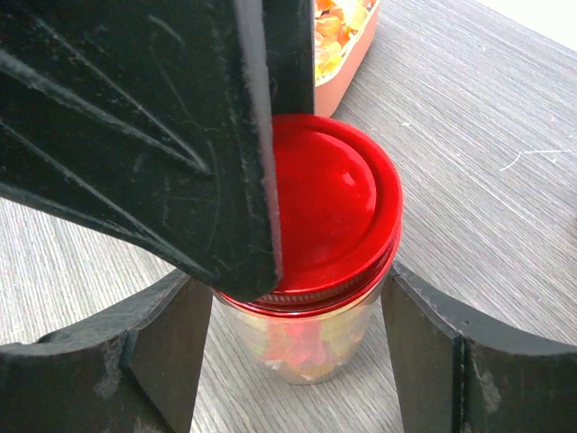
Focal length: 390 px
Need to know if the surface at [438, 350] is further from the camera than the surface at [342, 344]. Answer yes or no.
No
